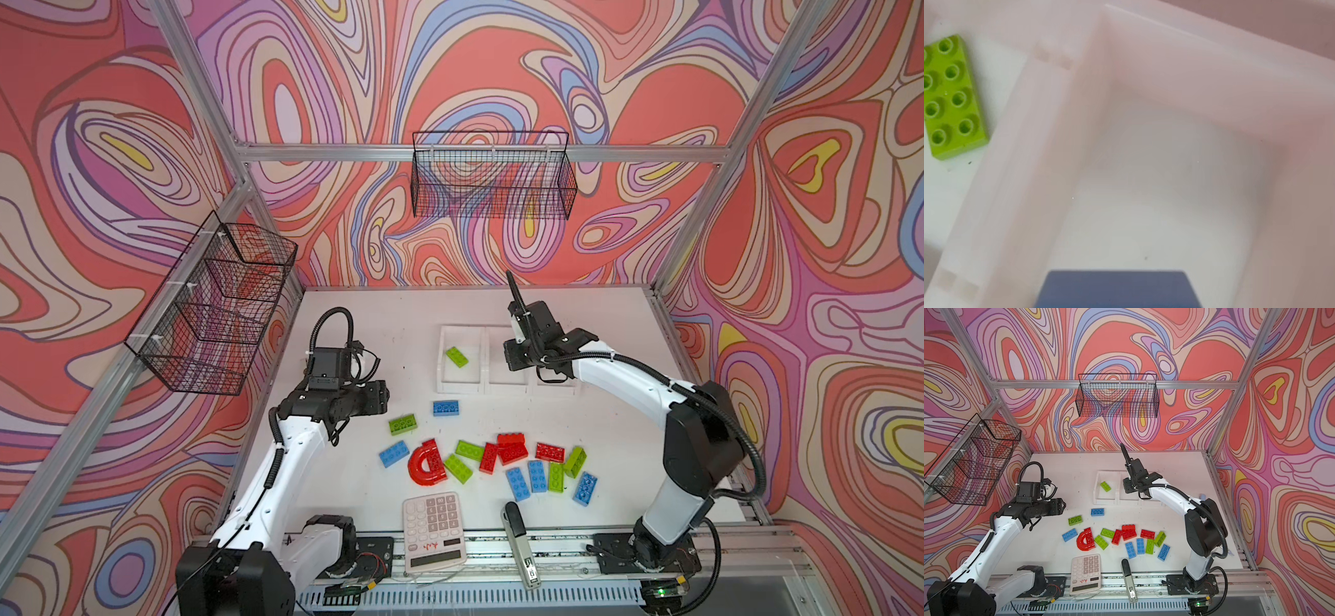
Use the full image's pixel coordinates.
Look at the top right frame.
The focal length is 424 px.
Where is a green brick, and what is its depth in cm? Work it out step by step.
Pixel: (950, 96)
Edges: (935, 40), (962, 153)
Span in pixels = sqrt((962 - 935)**2 + (153 - 40)**2) = 116 px
True span ~ 6.7 cm
Depth = focal length * true span / span in pixels = 424 * 6.7 / 116 = 24.5 cm
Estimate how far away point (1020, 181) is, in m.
0.160
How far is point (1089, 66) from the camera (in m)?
0.177
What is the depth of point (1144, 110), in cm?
23.7
